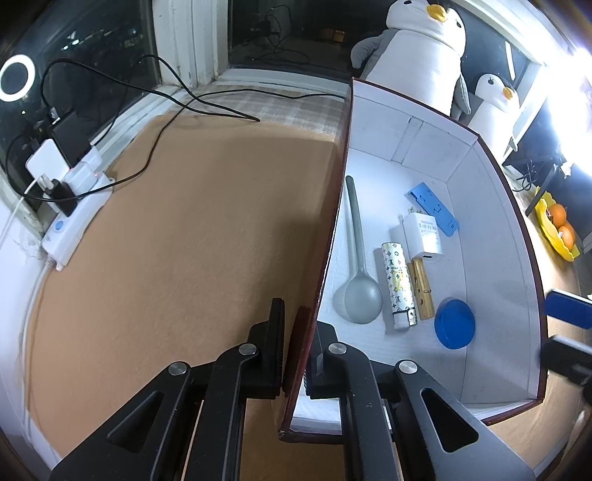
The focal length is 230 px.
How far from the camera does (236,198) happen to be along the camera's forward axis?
22.5cm

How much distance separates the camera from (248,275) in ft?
0.615

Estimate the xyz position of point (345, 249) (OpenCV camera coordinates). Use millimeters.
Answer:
(50, 3, 206)

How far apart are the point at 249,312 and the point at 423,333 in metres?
0.157

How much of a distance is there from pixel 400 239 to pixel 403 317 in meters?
0.086

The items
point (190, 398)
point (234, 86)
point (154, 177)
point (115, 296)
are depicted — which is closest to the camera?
point (190, 398)

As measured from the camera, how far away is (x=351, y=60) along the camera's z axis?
0.929 ft

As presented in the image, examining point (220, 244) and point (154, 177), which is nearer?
point (220, 244)

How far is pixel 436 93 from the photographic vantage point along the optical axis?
22.7 centimetres

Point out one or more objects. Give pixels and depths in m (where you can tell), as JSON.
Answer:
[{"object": "brown mat", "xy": [178, 259], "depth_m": 0.187}, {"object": "box wall", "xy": [333, 222]}, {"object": "cable", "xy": [154, 146]}]

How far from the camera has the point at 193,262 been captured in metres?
0.188

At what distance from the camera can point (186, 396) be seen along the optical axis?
5.7 cm

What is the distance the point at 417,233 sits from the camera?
0.201 meters

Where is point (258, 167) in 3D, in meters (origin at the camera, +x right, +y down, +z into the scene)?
(-0.039, -0.091, 0.251)

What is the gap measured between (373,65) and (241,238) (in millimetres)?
326

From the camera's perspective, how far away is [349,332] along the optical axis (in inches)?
6.68

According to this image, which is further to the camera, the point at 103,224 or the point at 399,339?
the point at 103,224

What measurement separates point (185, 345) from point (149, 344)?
3.5 cm
